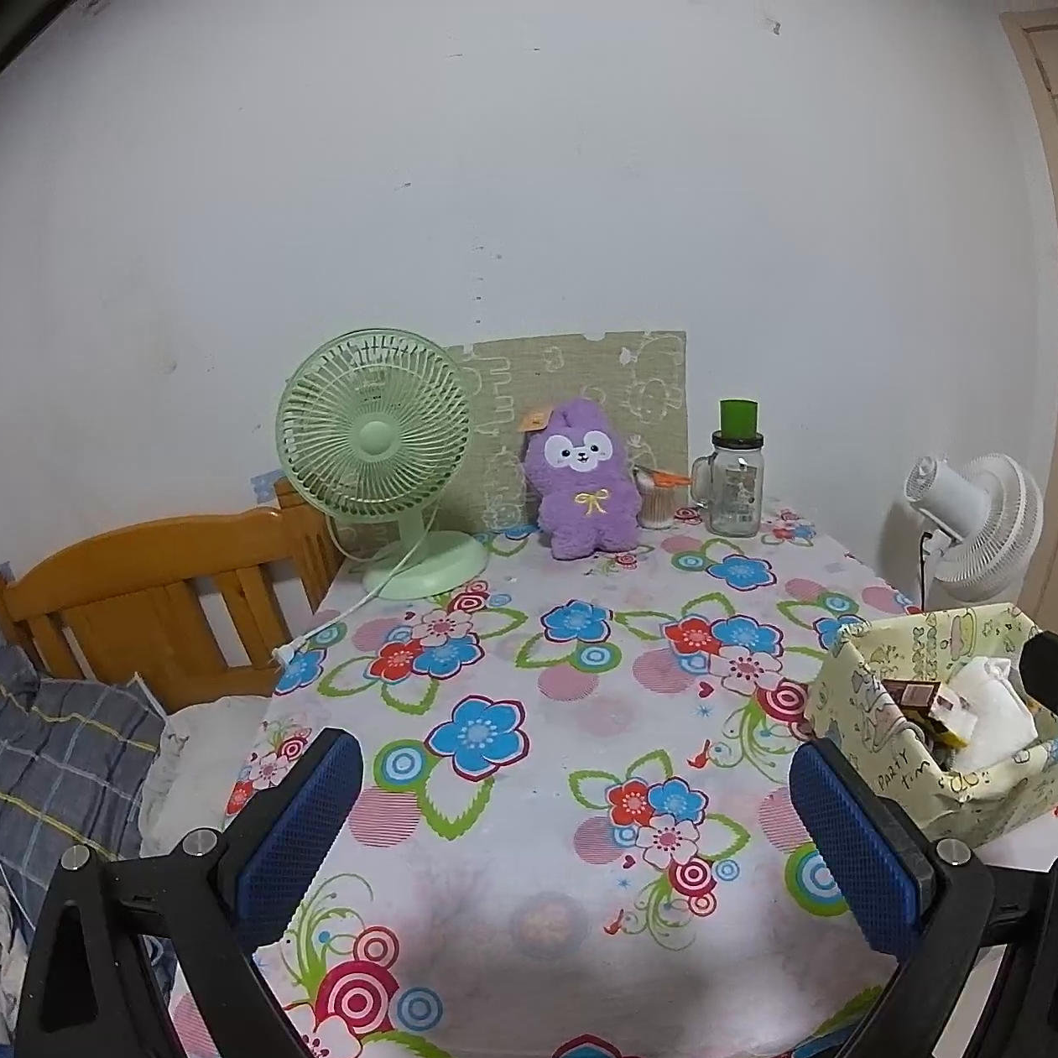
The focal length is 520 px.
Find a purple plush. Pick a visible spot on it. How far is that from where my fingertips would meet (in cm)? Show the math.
Where the fingertips would meet: pixel (572, 721), depth ~ 13.1 cm
Purple plush: pixel (574, 460), depth ~ 67.5 cm
Forward = object depth - fingertip depth = 67.5 - 13.1 = 54.4 cm
Right of the fingertips ~ 0.2 cm
Down from the fingertips ~ -20.3 cm
Distance = sqrt(forward**2 + right**2 + down**2) = sqrt(54.4**2 + 0.2**2 + (-20.3)**2) = 58.1 cm
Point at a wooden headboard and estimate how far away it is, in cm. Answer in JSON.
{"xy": [131, 619], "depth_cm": 70.1}
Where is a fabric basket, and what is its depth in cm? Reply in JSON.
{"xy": [975, 808], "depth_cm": 19.7}
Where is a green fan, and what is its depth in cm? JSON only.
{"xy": [373, 414], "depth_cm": 48.1}
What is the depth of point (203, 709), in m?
0.58
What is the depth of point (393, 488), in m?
0.53
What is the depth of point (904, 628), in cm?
32.8
